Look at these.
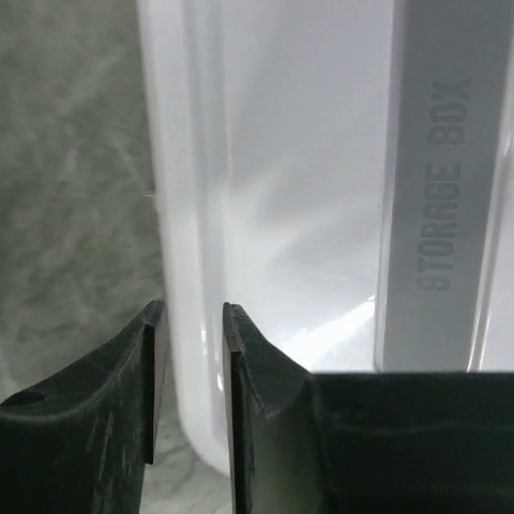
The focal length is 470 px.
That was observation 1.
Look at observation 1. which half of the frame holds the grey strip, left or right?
right

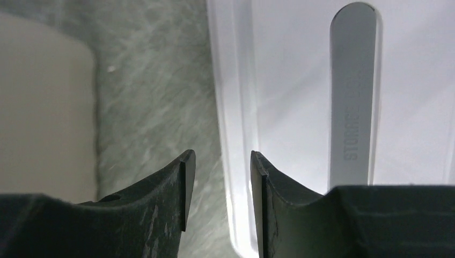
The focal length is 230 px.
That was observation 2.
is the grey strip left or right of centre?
right

